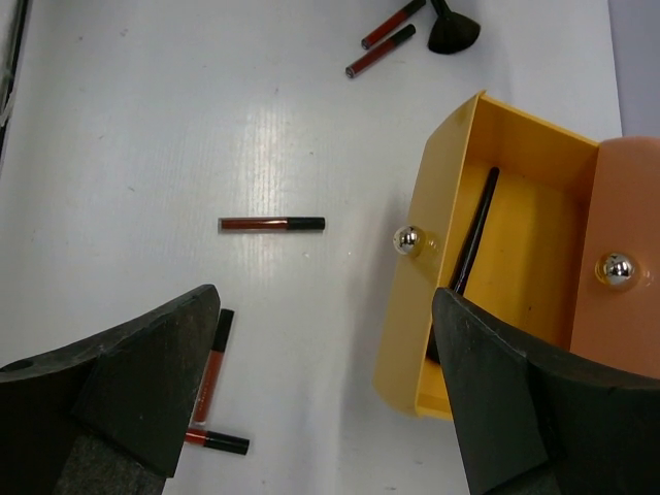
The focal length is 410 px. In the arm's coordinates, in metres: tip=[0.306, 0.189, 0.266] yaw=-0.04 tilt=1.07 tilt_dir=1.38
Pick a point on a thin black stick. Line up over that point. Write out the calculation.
Thin black stick: at (474, 242)
Where the gripper would land: (266, 309)
Gap right in the picture ~ 0.158 m
Gap up in the picture ~ 0.053 m
Picture right, in the arm's axes = (cos(yaw), sin(yaw)) = (cos(-0.04), sin(-0.04)) = (0.999, -0.040)
Picture up, in the arm's axes = (-sin(yaw), cos(yaw)) = (0.040, 0.999)
Move = gap right * picture right + gap up * picture up = 0.158 * (0.999, -0.040) + 0.053 * (0.040, 0.999) = (0.160, 0.047) m
New position = tip + move = (0.306, 0.189) + (0.160, 0.047) = (0.466, 0.236) m
Distance to move = sqrt(0.160**2 + 0.047**2) = 0.167 m
Lined up before the move (within 0.02 m)? 0.167 >= 0.02, so no
